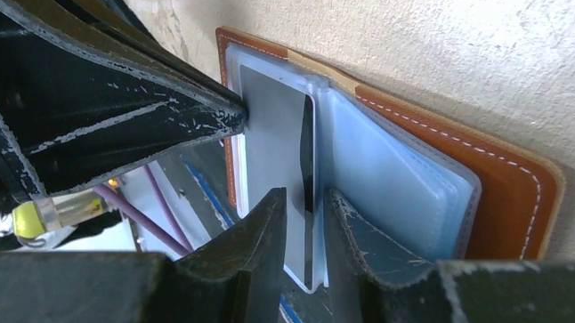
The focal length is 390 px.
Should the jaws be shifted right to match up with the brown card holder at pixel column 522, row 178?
Yes.
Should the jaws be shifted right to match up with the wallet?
Yes.
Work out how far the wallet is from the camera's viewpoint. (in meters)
About 0.09 meters.
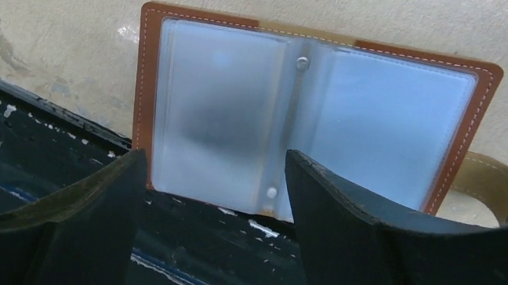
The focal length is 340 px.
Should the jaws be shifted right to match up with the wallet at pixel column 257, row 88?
Yes.
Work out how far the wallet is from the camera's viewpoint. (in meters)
About 0.16 meters.
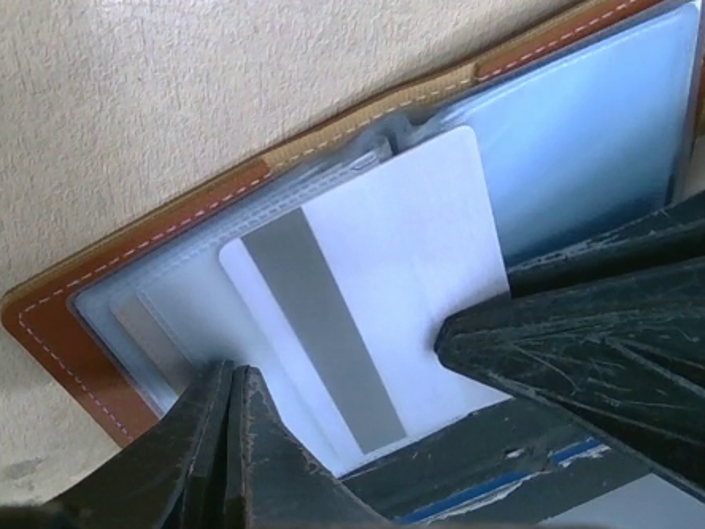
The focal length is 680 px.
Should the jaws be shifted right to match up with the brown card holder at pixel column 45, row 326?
No.
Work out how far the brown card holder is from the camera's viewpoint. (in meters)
About 0.13 meters.
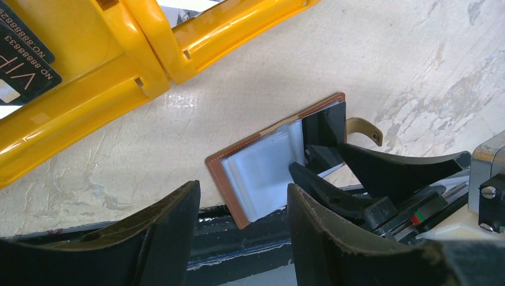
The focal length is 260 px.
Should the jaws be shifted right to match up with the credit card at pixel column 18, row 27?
No.
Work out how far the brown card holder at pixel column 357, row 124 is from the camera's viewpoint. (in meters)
About 0.30 meters.
